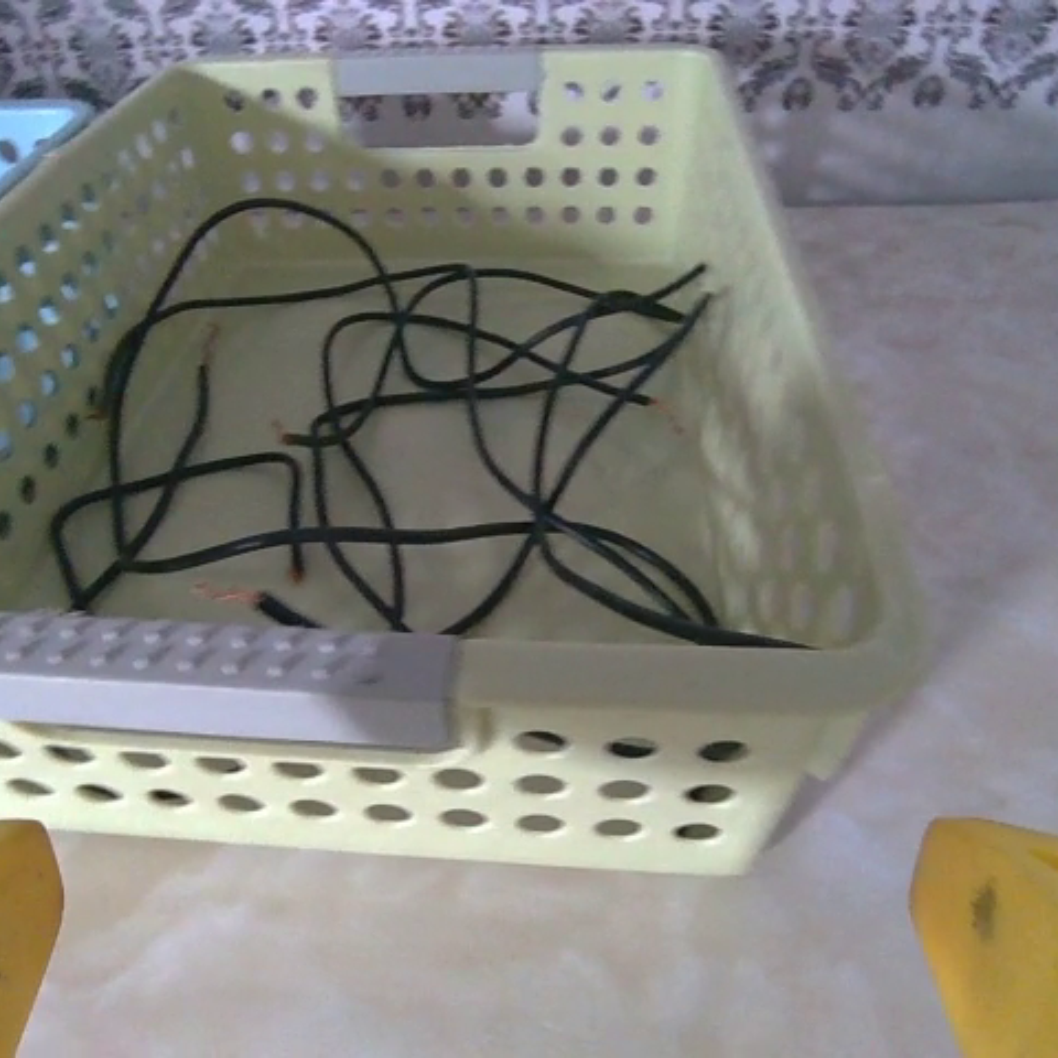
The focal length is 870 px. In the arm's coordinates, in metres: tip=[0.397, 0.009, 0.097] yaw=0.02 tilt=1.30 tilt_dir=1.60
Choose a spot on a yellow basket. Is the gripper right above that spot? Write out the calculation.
Yellow basket: pixel (622, 748)
Where the gripper would land: below the image
Error right in the image ≈ 0.021 m
Error up in the image ≈ 0.038 m
Image right, in the arm's axes = (cos(yaw), sin(yaw)) = (cos(0.02), sin(0.02)) = (1.000, 0.020)
Image up, in the arm's axes = (-sin(yaw), cos(yaw)) = (-0.020, 1.000)
Move = error right * image right + error up * image up = 0.021 * (1.000, 0.020) + 0.038 * (-0.020, 1.000) = (0.020, 0.038) m
Goal = tip + move = (0.397, 0.009) + (0.020, 0.038) = (0.417, 0.047) m
Distance to move = sqrt(0.020^2 + 0.038^2) = 0.043 m
Lined up (within 0.02 m)? 0.043 >= 0.02, so no
